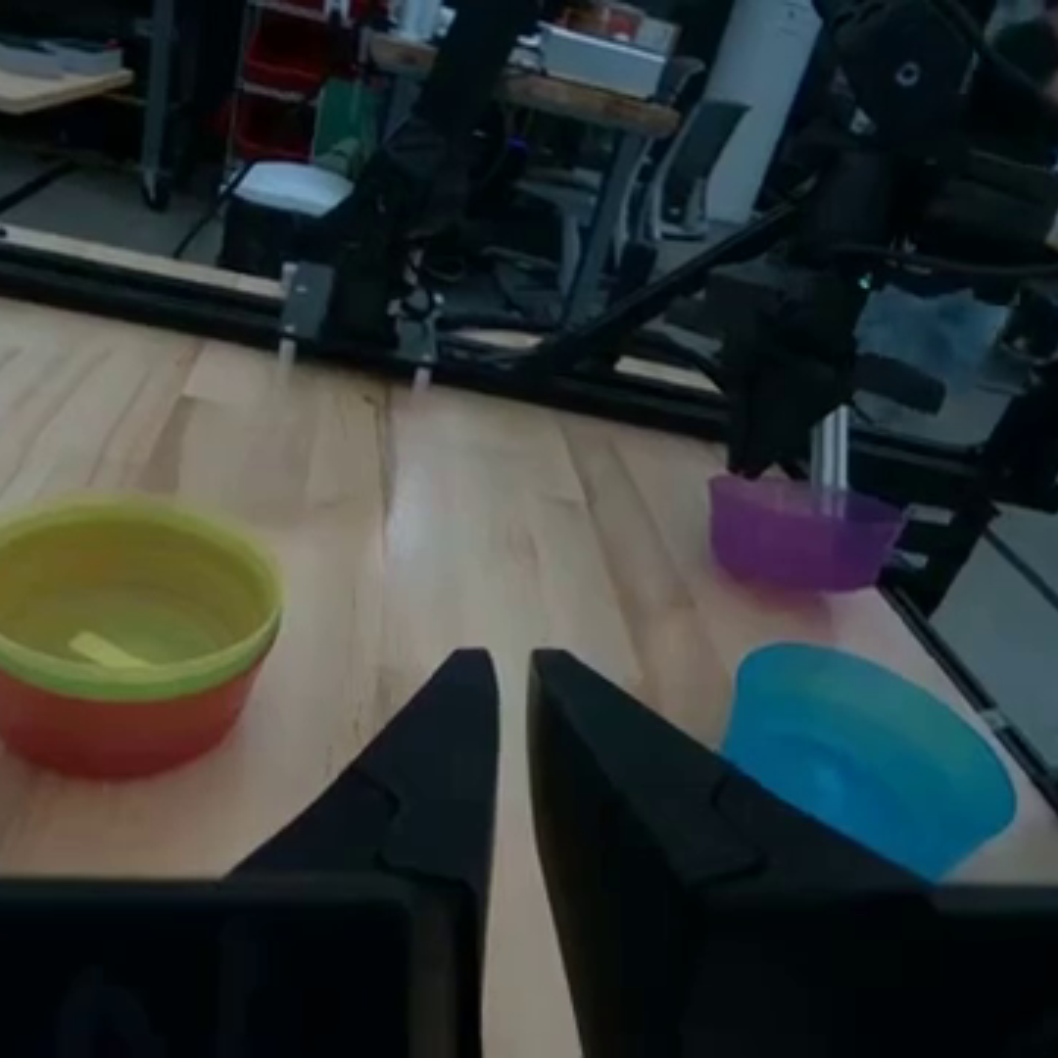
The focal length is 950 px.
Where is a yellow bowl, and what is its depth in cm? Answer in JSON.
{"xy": [116, 592], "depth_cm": 39.1}
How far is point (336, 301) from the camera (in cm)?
73.1
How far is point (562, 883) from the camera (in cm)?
8.9
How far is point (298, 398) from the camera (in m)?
0.672
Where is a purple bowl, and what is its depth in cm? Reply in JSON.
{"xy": [800, 539], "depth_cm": 57.5}
